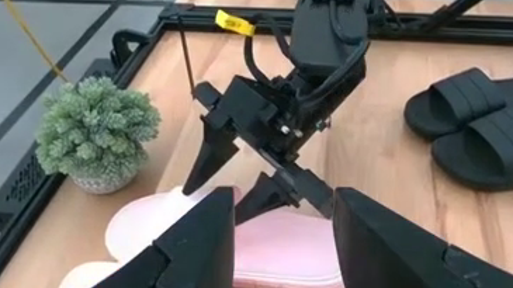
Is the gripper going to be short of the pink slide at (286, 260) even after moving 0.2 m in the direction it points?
yes
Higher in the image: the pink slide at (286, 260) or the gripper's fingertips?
the gripper's fingertips
